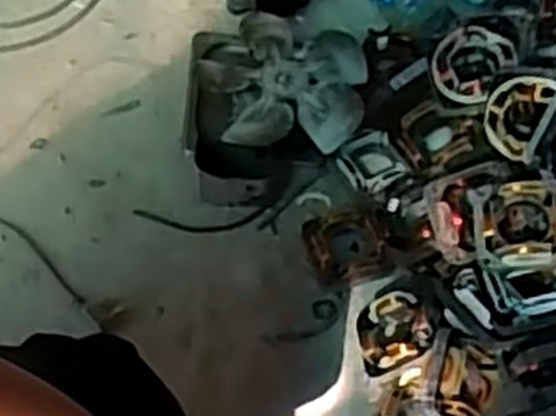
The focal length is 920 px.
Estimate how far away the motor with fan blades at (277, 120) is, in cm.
101.4
